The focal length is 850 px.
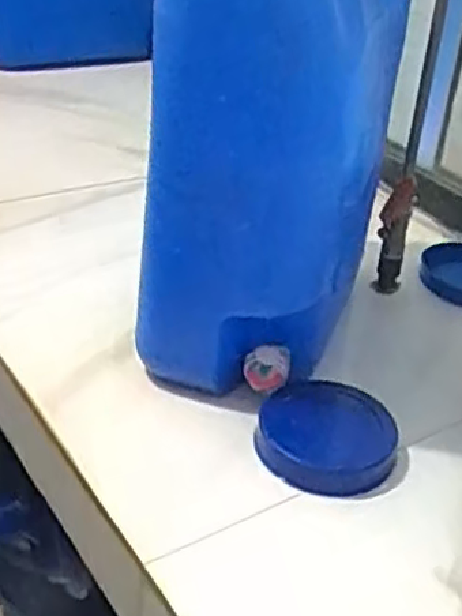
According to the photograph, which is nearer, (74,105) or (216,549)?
(216,549)

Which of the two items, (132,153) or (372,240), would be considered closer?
(372,240)

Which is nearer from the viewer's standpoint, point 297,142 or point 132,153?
point 297,142

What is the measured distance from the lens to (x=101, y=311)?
87.5cm

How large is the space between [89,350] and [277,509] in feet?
0.850

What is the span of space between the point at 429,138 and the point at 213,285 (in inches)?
20.49

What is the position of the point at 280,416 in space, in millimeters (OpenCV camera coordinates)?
(42, 92, 729)

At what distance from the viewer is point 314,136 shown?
0.653 meters

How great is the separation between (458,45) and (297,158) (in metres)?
0.485

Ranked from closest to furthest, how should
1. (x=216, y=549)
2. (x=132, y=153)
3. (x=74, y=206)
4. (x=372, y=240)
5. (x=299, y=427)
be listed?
(x=216, y=549) < (x=299, y=427) < (x=372, y=240) < (x=74, y=206) < (x=132, y=153)

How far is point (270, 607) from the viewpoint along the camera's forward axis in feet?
1.972

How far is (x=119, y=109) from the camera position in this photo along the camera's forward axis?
4.675 ft

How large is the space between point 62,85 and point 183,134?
90.4cm

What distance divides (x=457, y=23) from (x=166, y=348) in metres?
0.563

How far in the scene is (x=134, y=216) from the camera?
3.448ft

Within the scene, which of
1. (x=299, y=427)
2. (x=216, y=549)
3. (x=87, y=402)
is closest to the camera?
(x=216, y=549)

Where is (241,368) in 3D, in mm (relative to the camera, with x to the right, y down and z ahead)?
(10, 54, 766)

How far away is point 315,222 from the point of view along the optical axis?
68.4cm

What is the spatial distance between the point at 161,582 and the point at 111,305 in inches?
13.36

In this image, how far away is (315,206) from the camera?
2.218ft

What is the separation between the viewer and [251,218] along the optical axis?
2.202 ft

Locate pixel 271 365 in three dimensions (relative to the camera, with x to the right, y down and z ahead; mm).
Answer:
(36, 50, 750)

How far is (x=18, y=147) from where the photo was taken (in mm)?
1422
